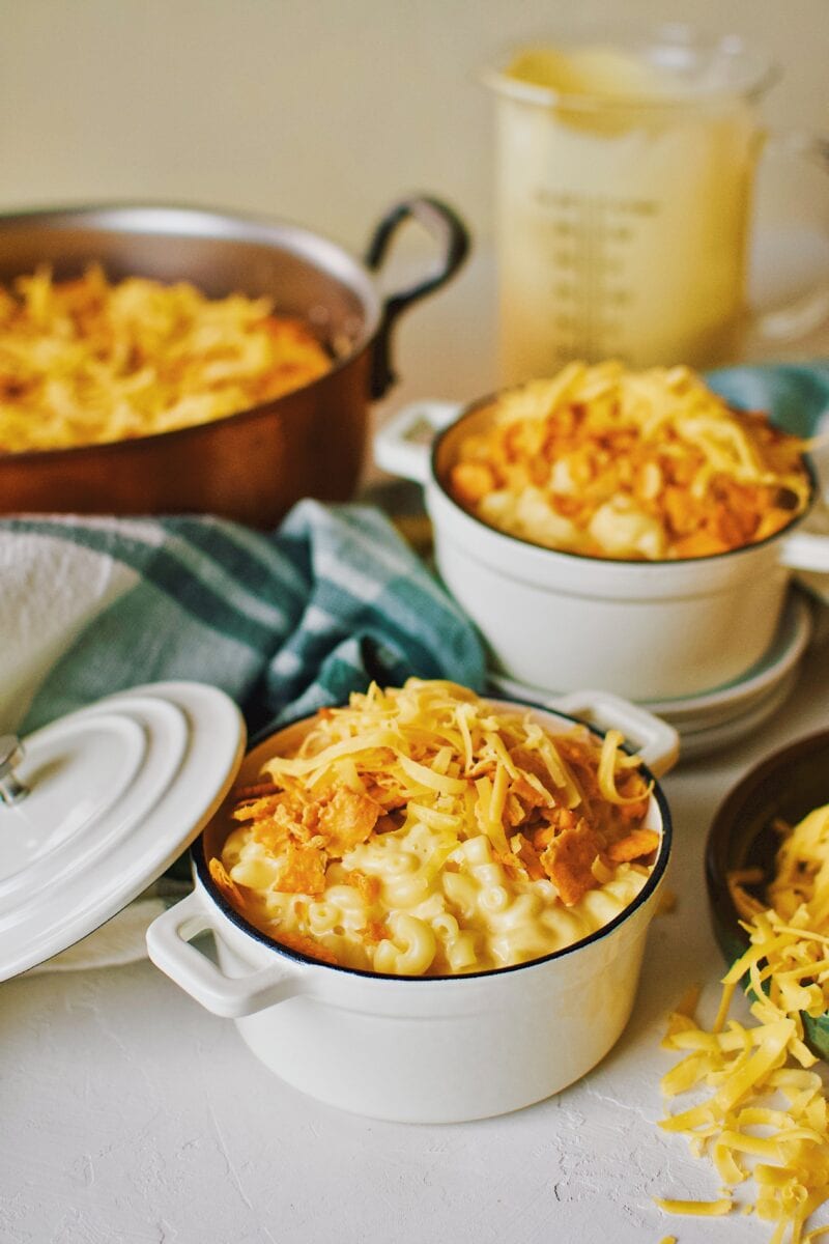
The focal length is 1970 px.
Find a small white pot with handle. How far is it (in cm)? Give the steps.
Location: (434, 1013)
Edges: (203, 1006), (639, 957)
Apparent span = sqrt((639 - 203)^2 + (1006 - 957)^2) = 439 px
Actual span: about 9.8 cm
Distance from the camera = focal length * actual span / apparent span = 1970 * 9.8 / 439 = 44.0 cm
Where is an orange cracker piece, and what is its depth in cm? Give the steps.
Location: (572, 863)
Edges: (566, 906), (579, 826)
Apparent span = sqrt((579 - 566)^2 + (906 - 826)^2) = 81 px
Actual span: about 1.9 cm
Distance from the camera = focal length * actual span / apparent span = 1970 * 1.9 / 81 = 46.2 cm
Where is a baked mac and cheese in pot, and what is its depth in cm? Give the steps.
Location: (437, 836)
Edges: (210, 863), (658, 832)
Apparent span = sqrt((658 - 210)^2 + (863 - 832)^2) = 449 px
Actual span: about 10.4 cm
Distance from the camera = focal length * actual span / apparent span = 1970 * 10.4 / 449 = 45.6 cm
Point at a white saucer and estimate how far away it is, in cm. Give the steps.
Location: (723, 701)
Edges: (494, 688), (796, 671)
Apparent span = sqrt((796 - 494)^2 + (688 - 671)^2) = 302 px
Actual span: about 8.7 cm
Distance from the camera = focal length * actual span / apparent span = 1970 * 8.7 / 302 = 56.8 cm
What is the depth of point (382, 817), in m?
0.467
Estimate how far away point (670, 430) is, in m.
0.571
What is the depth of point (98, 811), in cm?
46.5
